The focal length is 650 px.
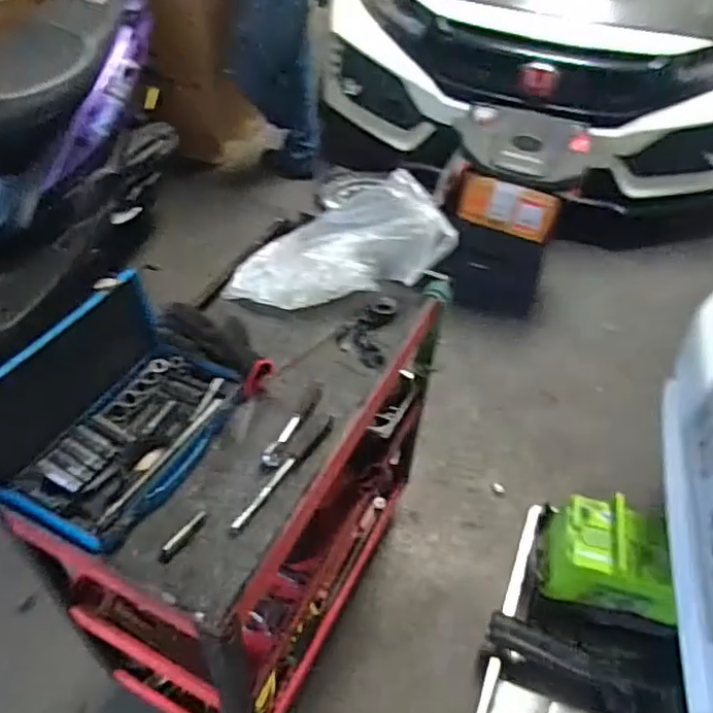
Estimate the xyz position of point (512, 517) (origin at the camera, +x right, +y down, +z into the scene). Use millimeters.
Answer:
(393, 406, 1627)

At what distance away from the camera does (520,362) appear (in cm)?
191.1

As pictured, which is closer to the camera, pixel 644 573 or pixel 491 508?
pixel 644 573

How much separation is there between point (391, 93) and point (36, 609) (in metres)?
2.070

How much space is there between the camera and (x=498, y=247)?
6.903 feet

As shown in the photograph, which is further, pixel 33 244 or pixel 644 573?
pixel 33 244

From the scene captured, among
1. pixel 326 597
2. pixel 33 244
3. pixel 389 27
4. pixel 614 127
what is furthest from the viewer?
pixel 389 27

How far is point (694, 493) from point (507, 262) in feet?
3.942

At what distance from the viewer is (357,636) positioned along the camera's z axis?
1.365 meters

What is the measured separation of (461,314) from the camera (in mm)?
2098

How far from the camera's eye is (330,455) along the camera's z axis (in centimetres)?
87.7

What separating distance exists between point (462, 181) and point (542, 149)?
260mm

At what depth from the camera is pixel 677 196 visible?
2.398 metres

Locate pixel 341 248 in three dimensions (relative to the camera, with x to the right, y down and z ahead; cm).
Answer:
(-2.5, -18.1, 108.4)

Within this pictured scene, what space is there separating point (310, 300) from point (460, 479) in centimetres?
79.2

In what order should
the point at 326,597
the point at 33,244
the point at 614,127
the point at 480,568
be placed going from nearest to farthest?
the point at 326,597 < the point at 480,568 < the point at 33,244 < the point at 614,127

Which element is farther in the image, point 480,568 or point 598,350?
point 598,350

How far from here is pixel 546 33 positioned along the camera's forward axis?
2.515 meters

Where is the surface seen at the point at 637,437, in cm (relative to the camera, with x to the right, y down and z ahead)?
(72.0, 20.8, 165.8)

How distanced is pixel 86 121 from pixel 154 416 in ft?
4.031

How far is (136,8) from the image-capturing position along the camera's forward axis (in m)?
1.922

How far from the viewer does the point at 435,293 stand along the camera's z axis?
42.62 inches

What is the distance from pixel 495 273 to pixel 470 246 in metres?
0.120
